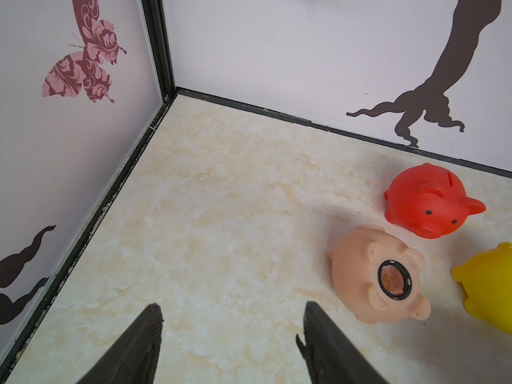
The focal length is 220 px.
Question: If this photo were flipped left to right, would the peach-pink piggy bank at column 376, row 265 appear to the right or left of the yellow piggy bank at column 493, row 304?
A) right
B) left
Answer: A

Question: After img = np.flipud(img), which side of the peach-pink piggy bank at column 376, row 265 is the yellow piggy bank at column 493, row 304 on, right or left?
A) right
B) left
Answer: A

Question: Is the gripper's horizontal pixel coordinate larger or smaller than the red piggy bank at column 431, row 206's, when x is measured from the right edge of the camera image?
A) smaller
B) larger
Answer: B

